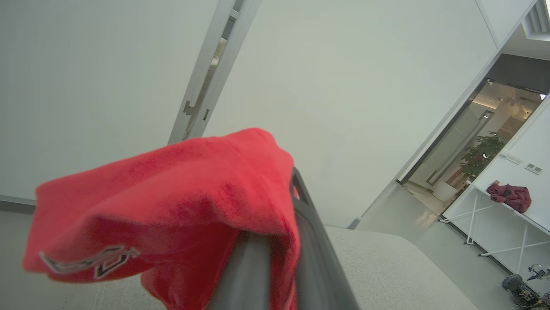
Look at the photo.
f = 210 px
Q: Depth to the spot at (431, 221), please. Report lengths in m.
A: It's 3.008 meters away.
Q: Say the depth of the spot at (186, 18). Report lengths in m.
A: 0.488 meters, roughly.
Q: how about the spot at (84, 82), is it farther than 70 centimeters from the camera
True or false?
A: False
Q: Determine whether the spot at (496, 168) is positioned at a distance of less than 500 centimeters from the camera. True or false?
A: True
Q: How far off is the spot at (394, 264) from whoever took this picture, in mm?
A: The spot at (394, 264) sits about 622 millimeters away.
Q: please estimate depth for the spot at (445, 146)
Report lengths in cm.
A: That's 412.0 centimeters.
